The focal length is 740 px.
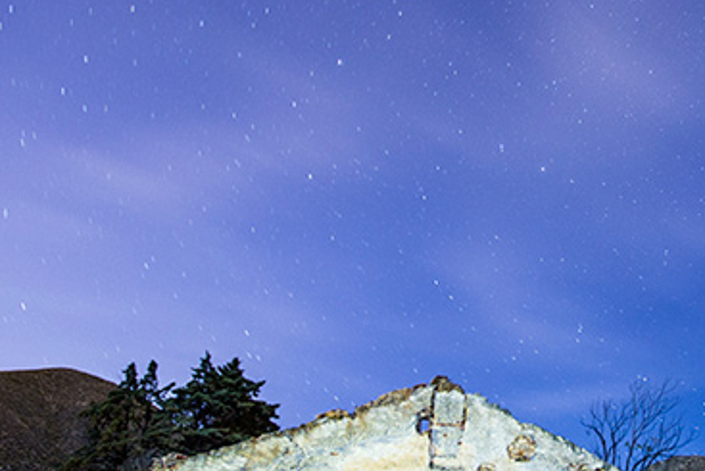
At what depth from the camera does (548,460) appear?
35.6 feet

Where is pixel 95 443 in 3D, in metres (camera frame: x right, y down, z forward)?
(-8.11, 6.97, 27.11)

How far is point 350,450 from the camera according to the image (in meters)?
11.3

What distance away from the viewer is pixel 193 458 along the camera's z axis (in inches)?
471

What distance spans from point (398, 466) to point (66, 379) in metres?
47.7

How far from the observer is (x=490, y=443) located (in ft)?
36.4

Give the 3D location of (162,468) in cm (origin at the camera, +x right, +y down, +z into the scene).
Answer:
(-264, 347, 1182)

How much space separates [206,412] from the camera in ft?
81.7

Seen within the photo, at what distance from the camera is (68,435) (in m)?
47.4

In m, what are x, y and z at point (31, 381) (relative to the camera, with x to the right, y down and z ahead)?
(-19.33, 9.40, 52.67)

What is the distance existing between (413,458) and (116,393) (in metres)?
17.1

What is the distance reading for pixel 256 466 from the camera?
451 inches

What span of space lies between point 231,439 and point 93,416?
5699 mm

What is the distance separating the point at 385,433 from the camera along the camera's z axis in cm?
1139

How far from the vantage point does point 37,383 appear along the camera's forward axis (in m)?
52.7
